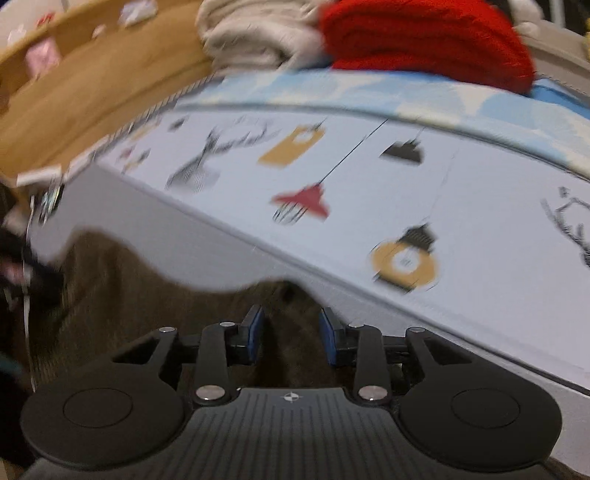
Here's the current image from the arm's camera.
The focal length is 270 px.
<question>what's the real distance the surface at column 145, row 245 to the red blanket seen at column 423, row 37
Reply in plain English.</question>
<answer>Around 29.7 inches, point to point.</answer>
